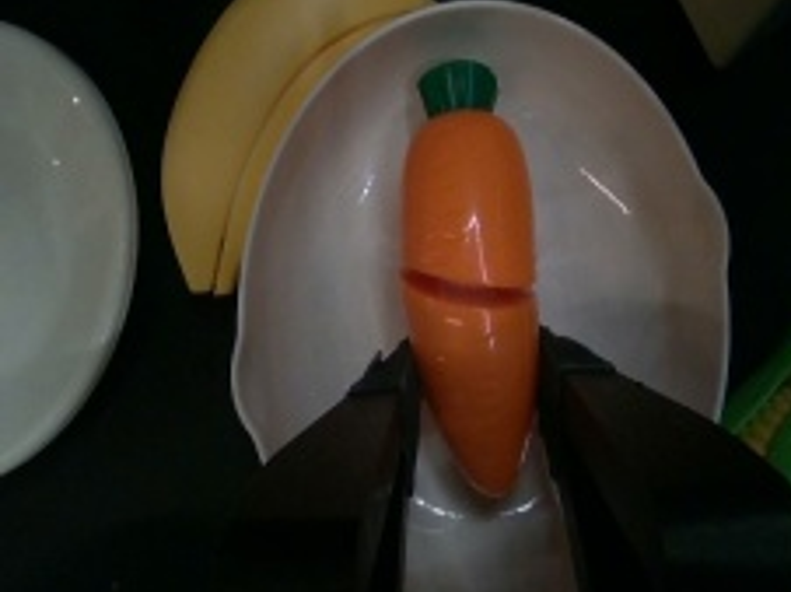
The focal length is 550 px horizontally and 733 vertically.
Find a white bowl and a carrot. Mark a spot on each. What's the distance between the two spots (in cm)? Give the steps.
White bowl: pixel (645, 232), depth ≈ 14.9 cm
Carrot: pixel (467, 267), depth ≈ 12.6 cm
Offset in the image plane ≈ 5.0 cm
Depth offset = 14.9 − 12.6 = 2.3 cm
Straight-line distance = √(offset in the image plane² + depth offset²) = √(5.0² + 2.3²) = 5.5 cm
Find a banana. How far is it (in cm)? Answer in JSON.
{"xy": [253, 78], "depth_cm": 14.3}
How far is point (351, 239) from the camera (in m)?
0.152
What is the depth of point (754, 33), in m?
0.150
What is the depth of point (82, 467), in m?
0.152
